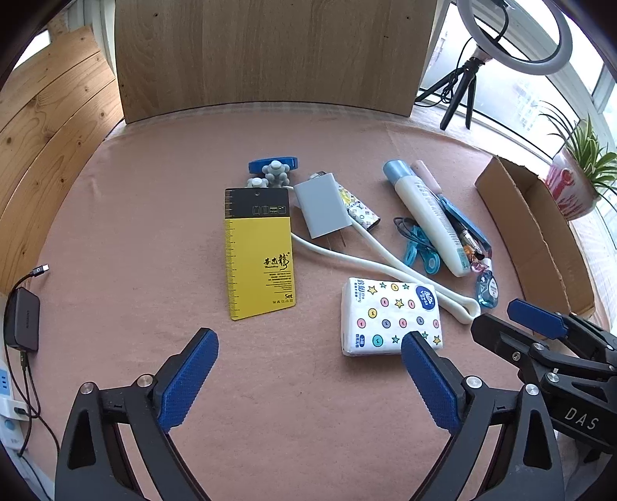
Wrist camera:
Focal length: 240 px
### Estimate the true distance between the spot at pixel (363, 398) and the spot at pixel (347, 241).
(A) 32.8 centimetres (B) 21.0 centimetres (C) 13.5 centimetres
(C)

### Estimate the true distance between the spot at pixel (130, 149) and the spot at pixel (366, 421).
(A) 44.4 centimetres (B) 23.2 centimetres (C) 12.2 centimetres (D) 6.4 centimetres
(A)

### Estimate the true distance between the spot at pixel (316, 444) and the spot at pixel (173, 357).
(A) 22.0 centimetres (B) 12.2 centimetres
(B)

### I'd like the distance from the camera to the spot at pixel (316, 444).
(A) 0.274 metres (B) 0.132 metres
(B)

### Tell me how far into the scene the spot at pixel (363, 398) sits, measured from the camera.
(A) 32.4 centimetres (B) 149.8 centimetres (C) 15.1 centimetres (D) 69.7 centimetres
(C)

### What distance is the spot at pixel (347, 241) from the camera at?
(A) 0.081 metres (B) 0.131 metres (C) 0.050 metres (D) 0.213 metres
(D)

